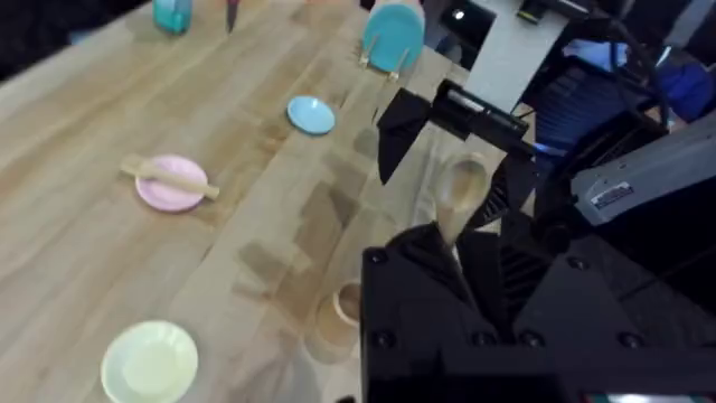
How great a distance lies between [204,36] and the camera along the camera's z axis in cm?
68.7

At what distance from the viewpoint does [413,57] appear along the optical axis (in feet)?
2.68

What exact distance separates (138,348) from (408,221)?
38.5 cm

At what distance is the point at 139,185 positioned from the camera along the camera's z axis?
473mm

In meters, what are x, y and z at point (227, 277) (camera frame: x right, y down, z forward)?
(-0.144, 0.081, 0.462)

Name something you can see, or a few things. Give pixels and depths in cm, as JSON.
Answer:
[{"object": "fork", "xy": [168, 178], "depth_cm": 48.8}, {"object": "light blue plate", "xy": [310, 114], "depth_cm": 66.8}]

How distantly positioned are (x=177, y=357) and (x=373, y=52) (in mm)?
654

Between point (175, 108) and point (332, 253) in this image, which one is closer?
point (332, 253)

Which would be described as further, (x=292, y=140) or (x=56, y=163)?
(x=292, y=140)

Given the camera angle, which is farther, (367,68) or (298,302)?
(367,68)

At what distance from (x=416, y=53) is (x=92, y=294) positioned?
0.68 m

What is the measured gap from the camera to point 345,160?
0.64 m

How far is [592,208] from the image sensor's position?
52.0cm

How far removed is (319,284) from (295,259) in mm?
44

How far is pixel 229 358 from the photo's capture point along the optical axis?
414 millimetres

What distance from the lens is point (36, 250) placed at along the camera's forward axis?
40.4 cm

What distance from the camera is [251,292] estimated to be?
18.18 inches

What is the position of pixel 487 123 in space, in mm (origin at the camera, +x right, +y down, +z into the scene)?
(136, -84, 420)
